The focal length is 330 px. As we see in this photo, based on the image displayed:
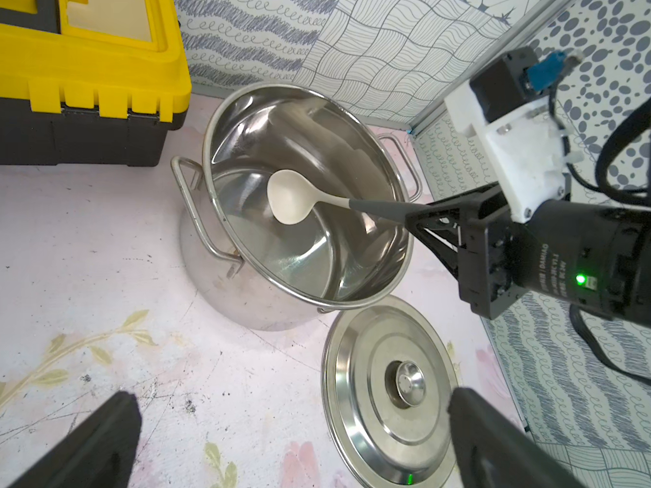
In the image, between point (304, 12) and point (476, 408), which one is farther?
point (304, 12)

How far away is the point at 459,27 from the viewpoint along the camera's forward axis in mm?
622

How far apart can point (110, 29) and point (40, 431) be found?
0.355 metres

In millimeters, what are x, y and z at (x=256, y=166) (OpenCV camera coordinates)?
(-111, -116, 502)

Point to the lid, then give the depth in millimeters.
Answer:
(368,358), 502 millimeters

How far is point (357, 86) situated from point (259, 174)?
0.316 m

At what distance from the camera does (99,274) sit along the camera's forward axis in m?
0.353

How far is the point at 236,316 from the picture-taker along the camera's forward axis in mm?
397

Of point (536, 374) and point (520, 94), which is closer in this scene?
point (520, 94)

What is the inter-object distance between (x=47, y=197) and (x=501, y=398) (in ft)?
2.541

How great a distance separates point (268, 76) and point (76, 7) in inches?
13.88

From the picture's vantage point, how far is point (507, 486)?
81 mm

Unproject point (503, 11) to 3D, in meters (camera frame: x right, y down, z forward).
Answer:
(0.329, -0.409, 0.621)

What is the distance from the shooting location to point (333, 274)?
0.528 m

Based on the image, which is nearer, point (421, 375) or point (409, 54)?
point (421, 375)

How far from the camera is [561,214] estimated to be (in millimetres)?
203

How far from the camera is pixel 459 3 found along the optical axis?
0.570 metres

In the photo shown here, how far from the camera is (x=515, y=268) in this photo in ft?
0.732
